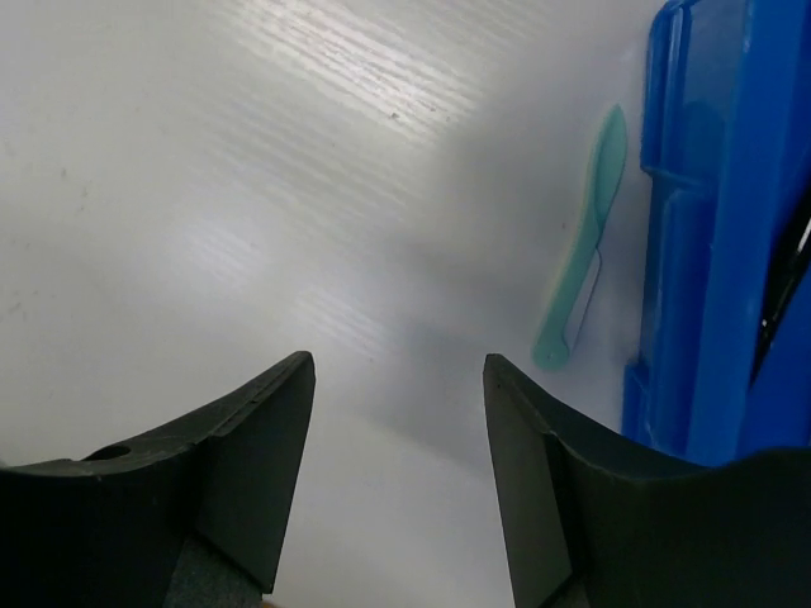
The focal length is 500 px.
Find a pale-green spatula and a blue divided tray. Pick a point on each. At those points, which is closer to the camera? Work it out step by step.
Pale-green spatula: at (606, 165), depth ≈ 18.7 cm
Blue divided tray: at (727, 101), depth ≈ 10.8 cm
Comparison: 10.8 < 18.7
Closer to the camera: blue divided tray
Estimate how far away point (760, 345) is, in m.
0.19
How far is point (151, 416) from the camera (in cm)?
24.8
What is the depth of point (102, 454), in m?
0.08
